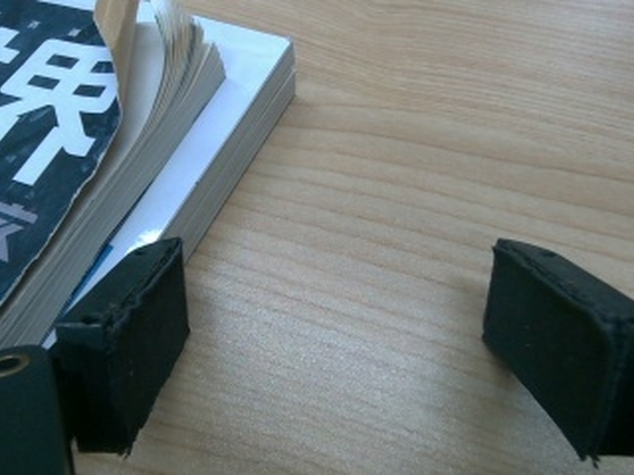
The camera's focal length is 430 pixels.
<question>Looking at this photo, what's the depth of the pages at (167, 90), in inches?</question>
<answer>About 3.8in.</answer>
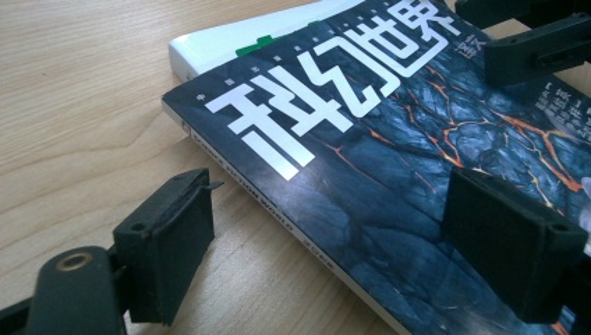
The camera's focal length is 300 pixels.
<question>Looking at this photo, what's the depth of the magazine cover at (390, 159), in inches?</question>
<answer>About 4.1in.</answer>
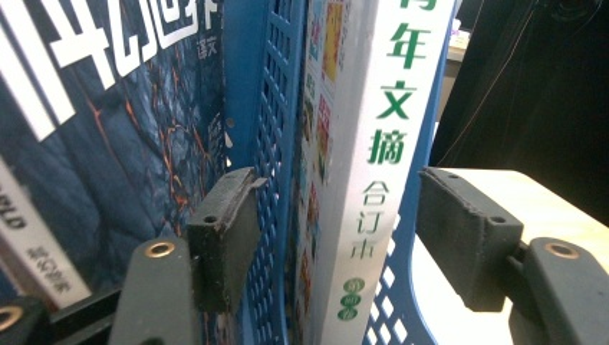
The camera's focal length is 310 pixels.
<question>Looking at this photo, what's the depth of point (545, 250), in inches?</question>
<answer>About 2.5in.</answer>
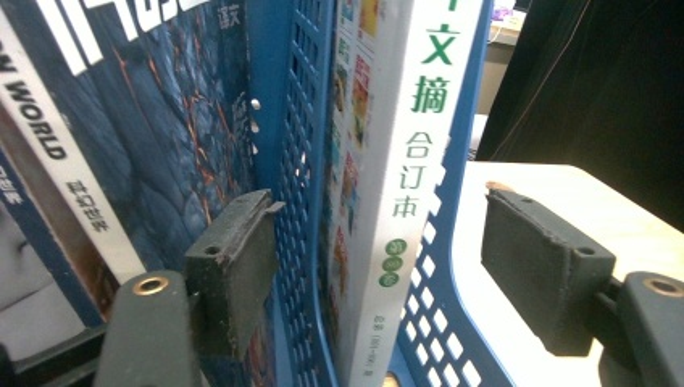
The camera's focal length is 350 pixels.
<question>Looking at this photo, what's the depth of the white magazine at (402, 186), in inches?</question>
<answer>About 3.9in.</answer>
